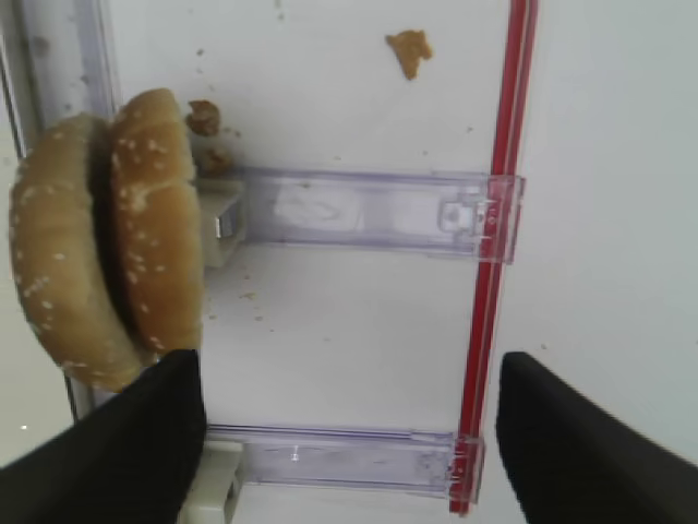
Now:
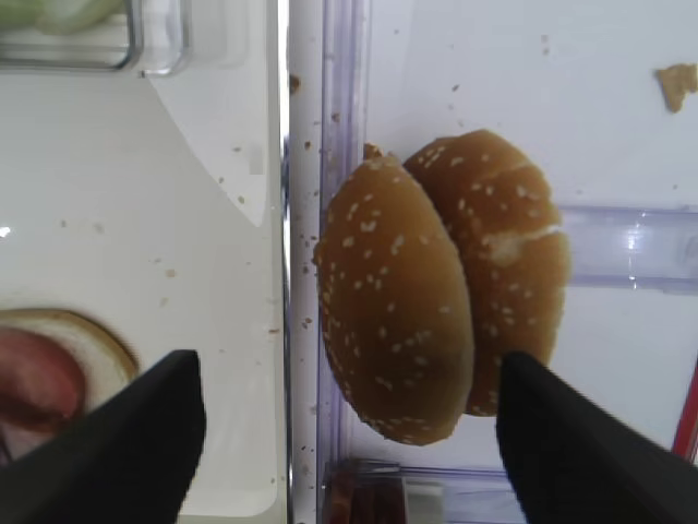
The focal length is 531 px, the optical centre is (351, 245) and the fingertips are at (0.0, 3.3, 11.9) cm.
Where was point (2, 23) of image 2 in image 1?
out of view
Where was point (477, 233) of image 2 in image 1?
[119, 185]
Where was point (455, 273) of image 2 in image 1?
[74, 222]
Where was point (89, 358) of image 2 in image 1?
out of view
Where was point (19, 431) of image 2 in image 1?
out of view
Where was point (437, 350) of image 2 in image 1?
[58, 295]
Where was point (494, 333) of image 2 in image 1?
[134, 280]
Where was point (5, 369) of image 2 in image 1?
out of view
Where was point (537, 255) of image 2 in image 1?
[161, 206]
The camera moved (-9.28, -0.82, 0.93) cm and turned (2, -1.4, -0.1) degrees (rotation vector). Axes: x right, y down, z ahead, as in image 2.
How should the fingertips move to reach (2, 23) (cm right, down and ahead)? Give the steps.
Same point in image 1: out of view, so can't triangulate
Estimated depth ≈ 18.8 cm
Right of the camera = (x − centre x) × depth / focal length = (2 − 351) × 18.8 / 531 = -12.4 cm
Down from the camera = (y − centre y) × depth / focal length = (23 − 245) × 18.8 / 531 = -7.9 cm
Offset = (right, down, depth) − fingertips = (-12.4, -7.9, 18.8) − (0.0, 3.3, 11.9) = (-12.4, -11.2, 6.9) cm
Between the fingers? no
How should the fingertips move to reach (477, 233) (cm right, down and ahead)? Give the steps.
Same point in image 1: (119, 185)
Lens distortion: small
Without the rotation = (119, 185) rotated by (-2, 1.4, 0.1) degrees = (135, 204)
Disparity in x = 135 − 477 = -342 px
Pixels from centre = 135 − 351 = -216 px
Depth = (focal length × move right − pixels from centre × move ahead) / disparity = (531 × (-9.28) − (-216) × 0.93) / (-342) = (-4927.68 − (-200.88)) / (-342) = -4726.8 / (-342) = 13.8 cm
Right of the camera = (x − centre x) × depth / focal length = (477 − 351) × 13.8 / 531 = 3.3 cm
Down from the camera = (y − centre y) × depth / focal length = (233 − 245) × 13.8 / 531 = -0.3 cm
Offset = (right, down, depth) − fingertips = (3.3, -0.3, 13.8) − (0.0, 3.3, 11.9) = (3.3, -3.6, 1.9) cm
Between the fingers? no
